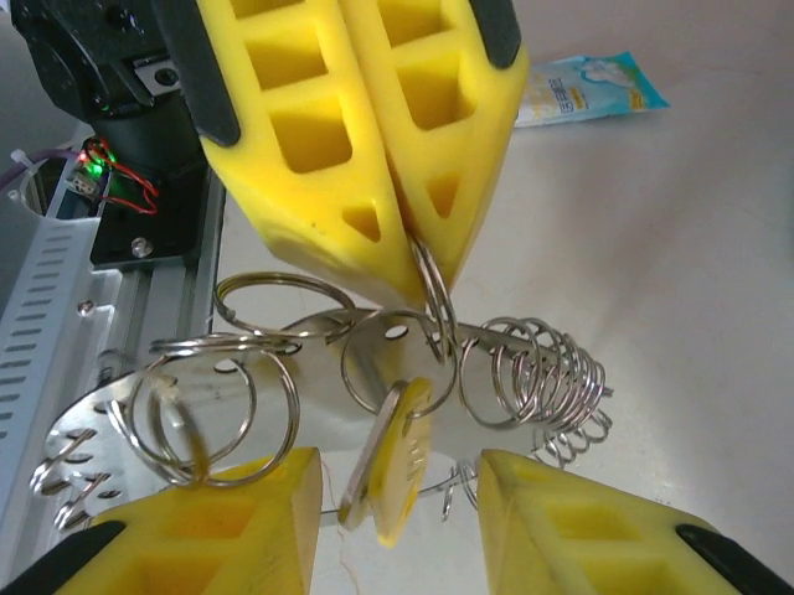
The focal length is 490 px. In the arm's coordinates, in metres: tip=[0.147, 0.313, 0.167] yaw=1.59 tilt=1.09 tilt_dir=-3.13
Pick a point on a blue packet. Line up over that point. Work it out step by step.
Blue packet: pixel (579, 87)
Spot straight below the gripper: (397, 569)
Error right in the picture ~ 0.151 m
Error up in the picture ~ 0.353 m
Picture right, in the arm's axes = (cos(yaw), sin(yaw)) = (cos(1.59), sin(1.59)) = (-0.019, 1.000)
Picture up, in the arm's axes = (-sin(yaw), cos(yaw)) = (-1.000, -0.019)
Move = error right * picture right + error up * picture up = 0.151 * (-0.019, 1.000) + 0.353 * (-1.000, -0.019) = (-0.356, 0.144) m
Target = tip + move = (0.147, 0.313) + (-0.356, 0.144) = (-0.209, 0.457) m
Distance to move = sqrt((-0.356)**2 + 0.144**2) = 0.384 m
Already lined up (within 0.02 m)? 0.384 >= 0.02, so no
